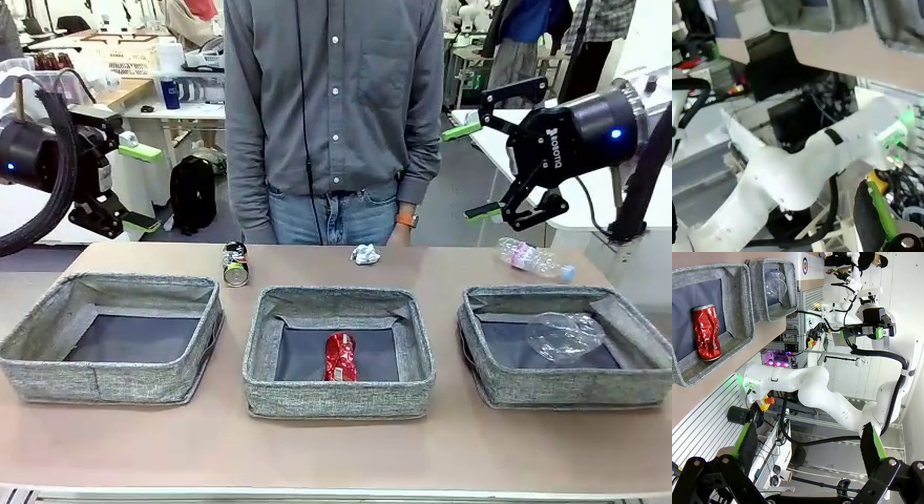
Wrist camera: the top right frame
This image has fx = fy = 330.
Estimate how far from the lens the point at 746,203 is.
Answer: About 30.0 in
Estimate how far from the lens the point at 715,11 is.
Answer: About 76.0 in
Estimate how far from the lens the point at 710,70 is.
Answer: About 84.7 in
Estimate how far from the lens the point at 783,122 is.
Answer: About 118.3 in
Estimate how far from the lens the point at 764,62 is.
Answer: About 70.6 in
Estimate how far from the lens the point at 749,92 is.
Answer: About 74.6 in
